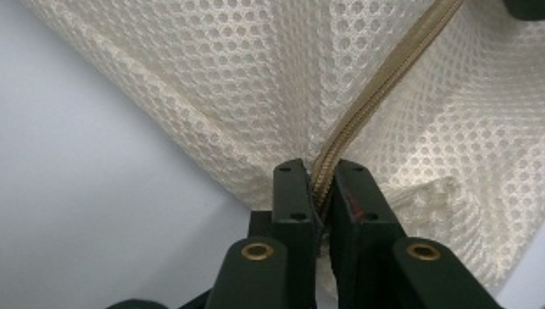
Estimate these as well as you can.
what is distance of point column 510, row 243 to the camera
Answer in a sentence. The camera depth at point column 510, row 243 is 10.3 centimetres.
what is distance of point column 298, row 32 to the camera
Answer in a sentence. The camera depth at point column 298, row 32 is 9.8 centimetres.
what is distance of point column 477, row 11 to the camera
Answer in a sentence. The camera depth at point column 477, row 11 is 12.4 centimetres.
what is distance of point column 332, row 95 to the camera
Answer in a sentence. The camera depth at point column 332, row 95 is 9.2 centimetres.
what is distance of point column 274, row 260 to the camera
Answer in a sentence. The camera depth at point column 274, row 260 is 6.7 centimetres.
what is distance of point column 216, row 69 to the camera
Answer in a sentence. The camera depth at point column 216, row 69 is 11.2 centimetres.
